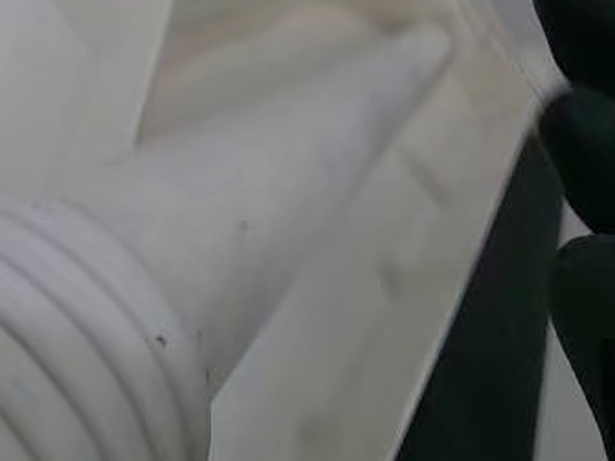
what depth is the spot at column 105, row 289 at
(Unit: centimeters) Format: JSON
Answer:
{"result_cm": 7.7}
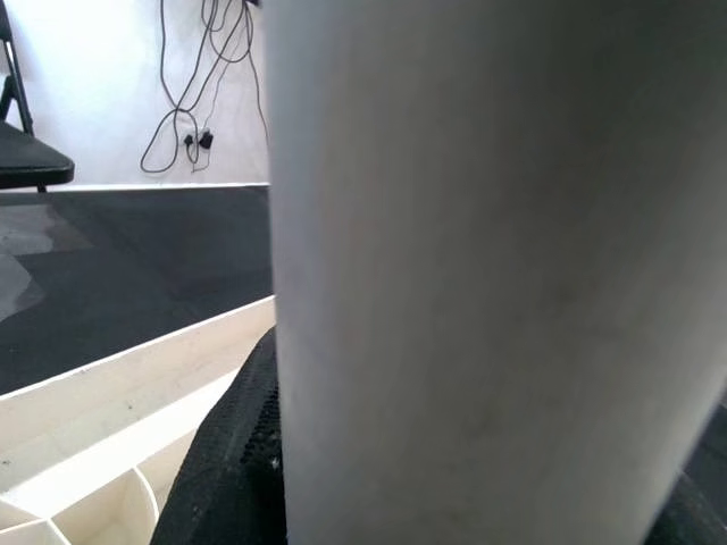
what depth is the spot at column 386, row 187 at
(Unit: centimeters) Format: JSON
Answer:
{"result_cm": 4.5}
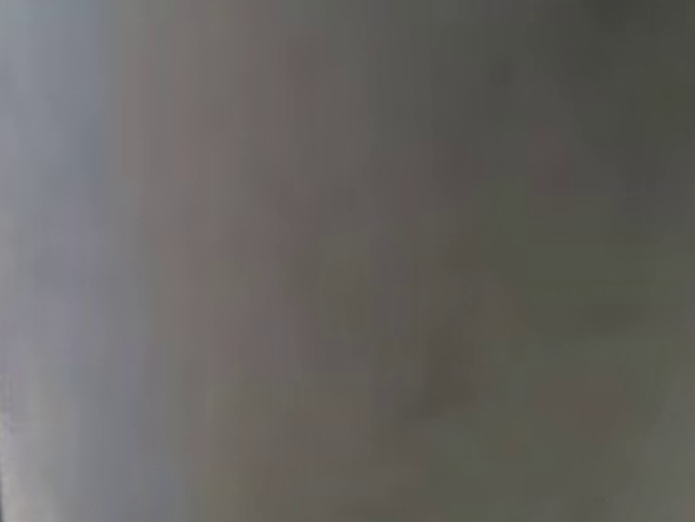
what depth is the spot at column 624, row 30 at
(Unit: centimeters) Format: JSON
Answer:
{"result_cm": 4.3}
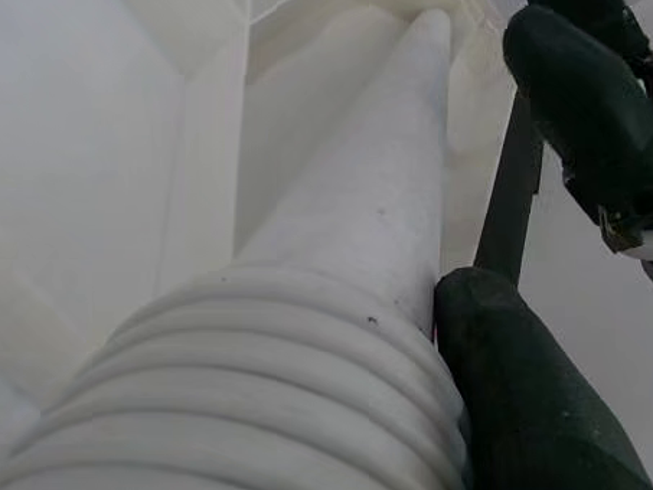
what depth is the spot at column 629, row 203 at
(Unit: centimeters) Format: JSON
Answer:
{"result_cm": 19.1}
